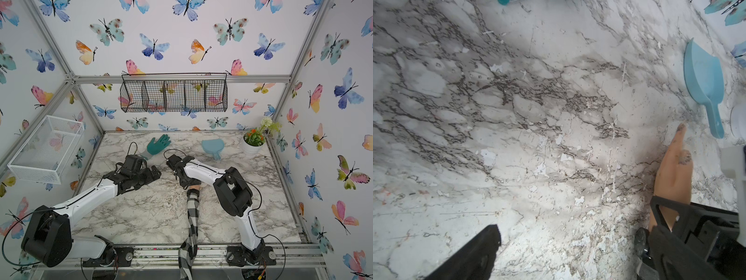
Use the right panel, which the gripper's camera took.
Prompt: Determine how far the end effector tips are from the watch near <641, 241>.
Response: Approximately 0.211 m

